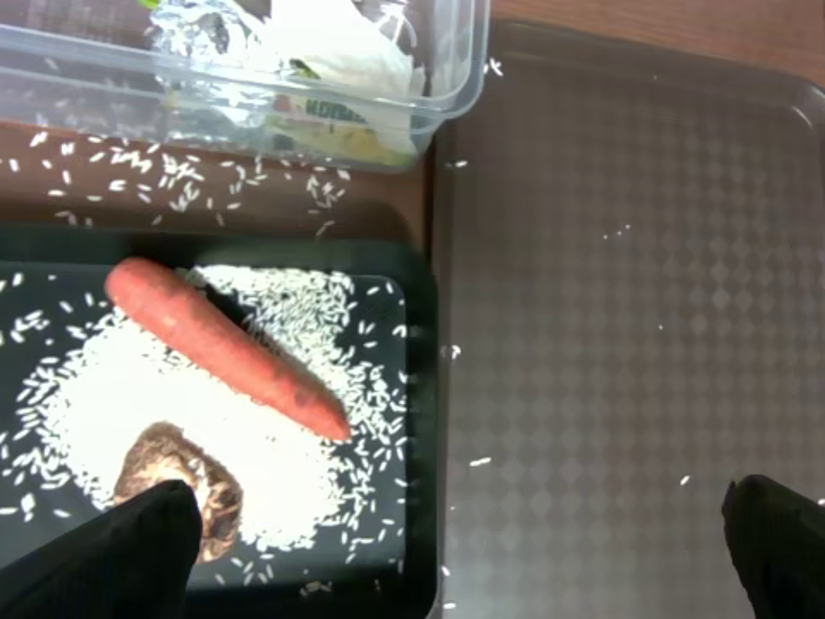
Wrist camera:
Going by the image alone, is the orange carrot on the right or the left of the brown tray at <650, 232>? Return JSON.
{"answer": "left"}

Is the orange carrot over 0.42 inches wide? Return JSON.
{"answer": true}

